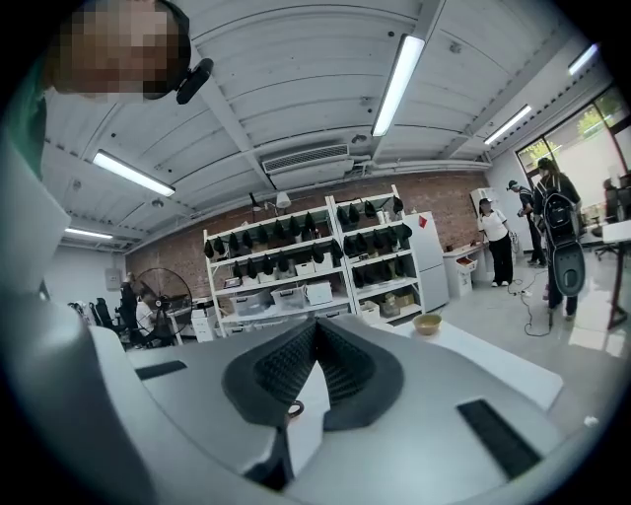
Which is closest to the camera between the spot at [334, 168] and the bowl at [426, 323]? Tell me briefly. The bowl at [426, 323] is in front.
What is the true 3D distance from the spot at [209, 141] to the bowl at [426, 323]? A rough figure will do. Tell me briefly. About 10 feet, straight-line.
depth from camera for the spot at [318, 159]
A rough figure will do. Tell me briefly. 7 feet from the camera.
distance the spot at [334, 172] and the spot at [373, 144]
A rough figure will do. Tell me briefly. I get 3 feet.
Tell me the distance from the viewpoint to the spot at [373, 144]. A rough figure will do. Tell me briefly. About 8 feet.
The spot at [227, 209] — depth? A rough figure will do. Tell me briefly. Looks like 10 feet.
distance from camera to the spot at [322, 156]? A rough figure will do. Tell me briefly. Approximately 7 feet.
